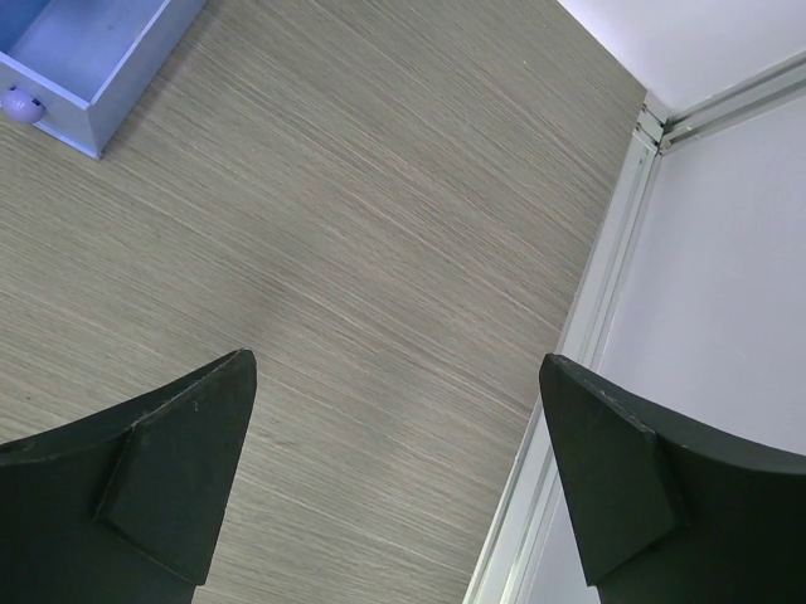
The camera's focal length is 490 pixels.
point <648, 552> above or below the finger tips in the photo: below
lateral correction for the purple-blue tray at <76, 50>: 0.212 m left
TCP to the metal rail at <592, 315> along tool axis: 0.239 m
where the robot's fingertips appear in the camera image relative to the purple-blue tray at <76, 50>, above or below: below
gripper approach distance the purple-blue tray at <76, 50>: 0.245 m
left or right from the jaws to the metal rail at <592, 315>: right
